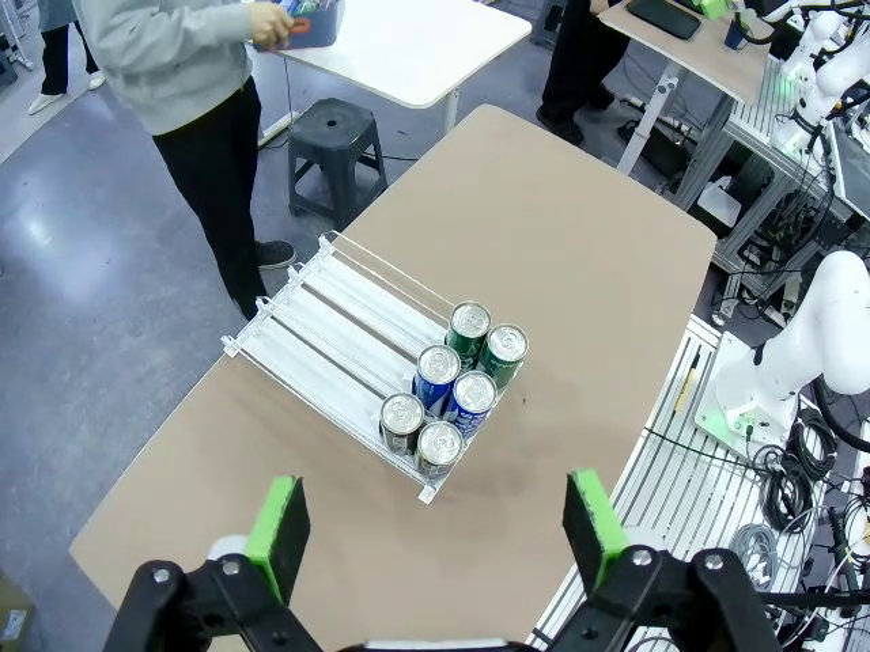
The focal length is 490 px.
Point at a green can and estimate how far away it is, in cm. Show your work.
Position in the image: (506, 347)
Edges: (484, 344), (519, 365)
Apparent size = sqrt((519 - 484)^2 + (365 - 344)^2) = 41 px
Real size ≈ 5.0 cm
Depth = focal length * real size / apparent size = 490 * 5.0 / 41 = 59.8 cm
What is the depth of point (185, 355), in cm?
162.6
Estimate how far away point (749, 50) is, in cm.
147.8
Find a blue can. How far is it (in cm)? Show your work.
Position in the image: (439, 366)
Edges: (418, 371), (452, 385)
Apparent size = sqrt((452 - 418)^2 + (385 - 371)^2) = 37 px
Real size ≈ 4.3 cm
Depth = focal length * real size / apparent size = 490 * 4.3 / 37 = 56.9 cm
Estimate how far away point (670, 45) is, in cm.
134.3
